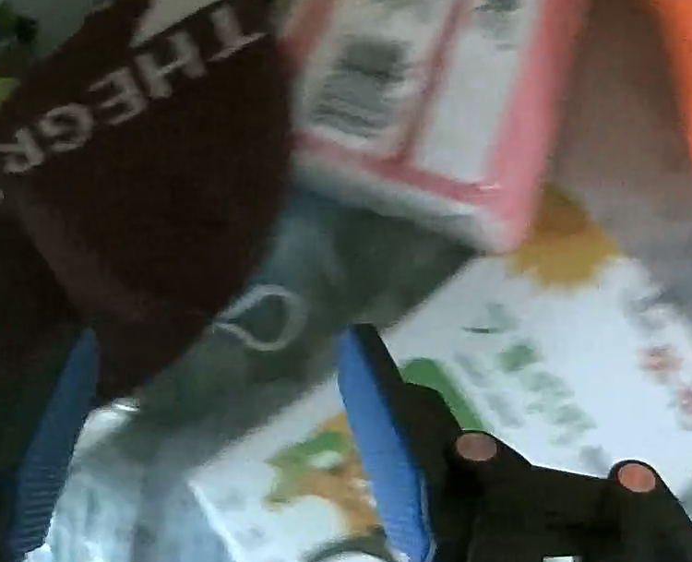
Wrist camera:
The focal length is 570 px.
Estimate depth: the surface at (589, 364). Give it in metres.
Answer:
Roughly 0.135m
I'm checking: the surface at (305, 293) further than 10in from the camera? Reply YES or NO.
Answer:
NO
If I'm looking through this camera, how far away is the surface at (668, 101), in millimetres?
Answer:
Roughly 144mm
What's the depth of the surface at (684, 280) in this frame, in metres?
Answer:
Roughly 0.137m
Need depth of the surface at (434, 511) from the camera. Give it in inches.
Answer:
Roughly 3.0in
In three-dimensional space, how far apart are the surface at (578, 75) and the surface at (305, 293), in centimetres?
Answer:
Roughly 10.4cm
